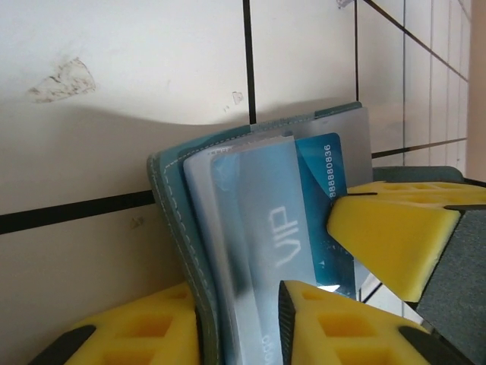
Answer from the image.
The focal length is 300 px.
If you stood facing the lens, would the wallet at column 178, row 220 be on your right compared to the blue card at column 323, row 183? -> Yes
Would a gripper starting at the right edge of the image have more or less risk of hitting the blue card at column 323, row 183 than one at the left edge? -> More
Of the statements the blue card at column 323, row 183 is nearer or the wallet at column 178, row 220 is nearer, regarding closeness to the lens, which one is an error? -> The blue card is nearer
